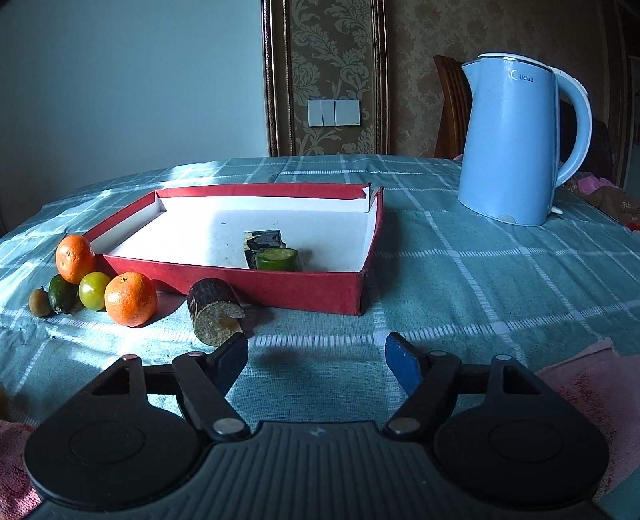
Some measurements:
- Would you say the wallpaper @ column 336, row 52 or the oval fruit @ column 62, row 295 is farther from the camera?
- the wallpaper
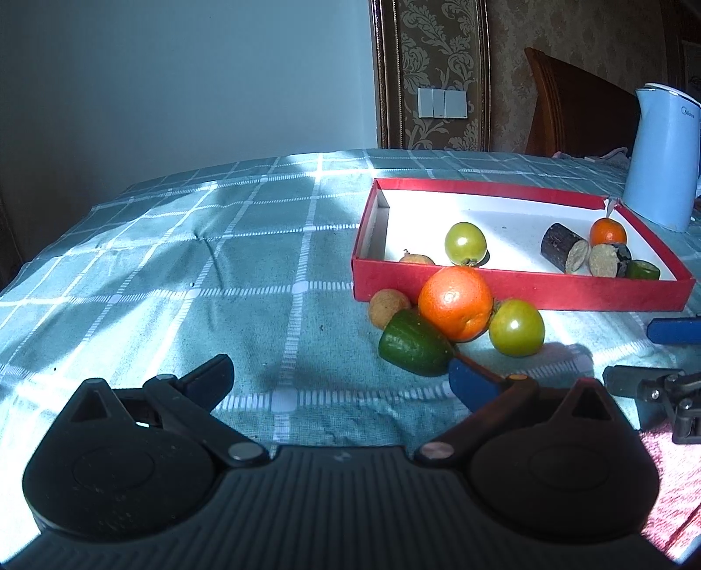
- Would you say the wooden chair @ column 574, row 109 or the red tray @ column 521, row 287 is farther from the camera?
- the wooden chair
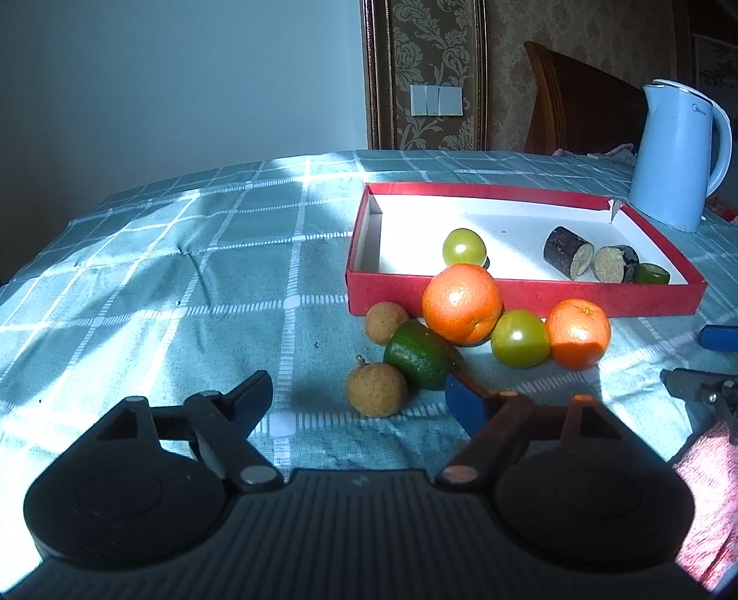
- Would you say the dark green fruit @ column 421, row 354 or the green slice @ column 651, row 275 is farther from the camera?
- the green slice
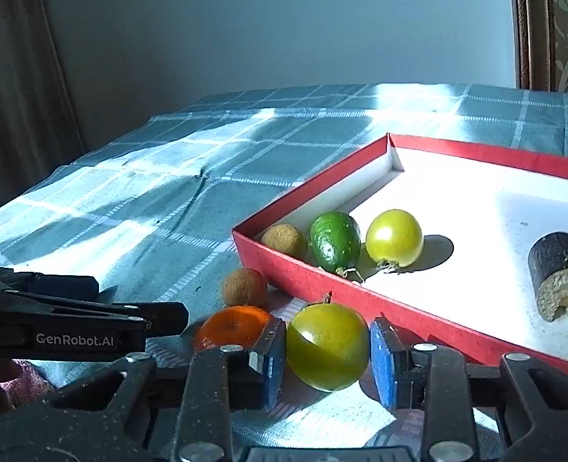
- Would you say the green fruit @ column 333, row 240 or the round yellow-green fruit @ column 328, row 347 is farther from the camera?
- the green fruit
